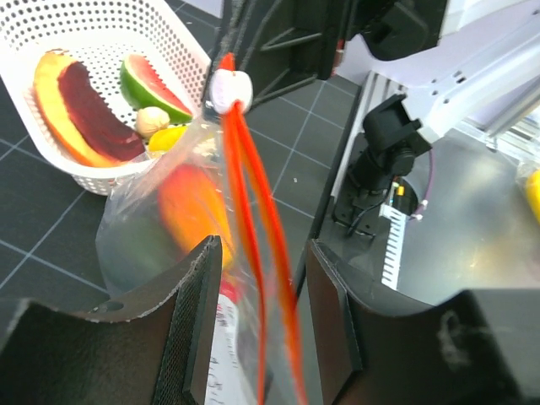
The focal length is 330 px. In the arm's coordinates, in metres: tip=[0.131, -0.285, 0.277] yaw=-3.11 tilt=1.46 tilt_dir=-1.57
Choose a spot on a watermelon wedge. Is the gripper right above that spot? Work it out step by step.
Watermelon wedge: at (143, 89)
Going straight down, the gripper lands at: (208, 348)
Offset right in the picture ≈ -0.126 m
Offset up in the picture ≈ 0.323 m
Picture right, in the arm's axes = (cos(yaw), sin(yaw)) = (cos(-3.11), sin(-3.11)) = (-1.000, -0.032)
Picture up, in the arm's axes = (-sin(yaw), cos(yaw)) = (0.032, -1.000)
Move = offset right × picture right + offset up × picture up = -0.126 × (-1.000, -0.032) + 0.323 × (0.032, -1.000) = (0.136, -0.319) m
Target = tip + move = (0.131, -0.285) + (0.136, -0.319) = (0.267, -0.604) m
Length of the move = √(0.136² + (-0.319)²) = 0.347 m
Lined up (within 0.02 m)? 0.347 ≥ 0.02, so no
